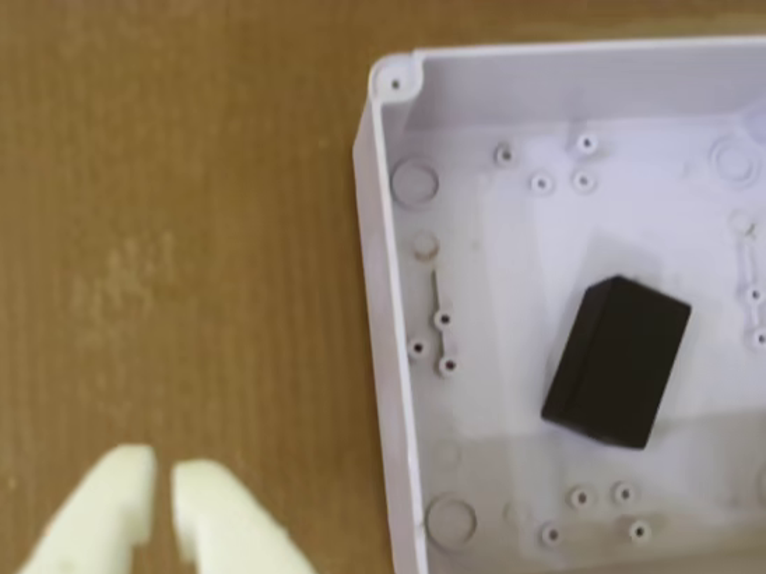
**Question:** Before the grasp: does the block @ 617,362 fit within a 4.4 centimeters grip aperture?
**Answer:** yes

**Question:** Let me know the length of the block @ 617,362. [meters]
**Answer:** 0.037 meters

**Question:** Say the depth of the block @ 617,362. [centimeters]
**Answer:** 27.7 centimeters

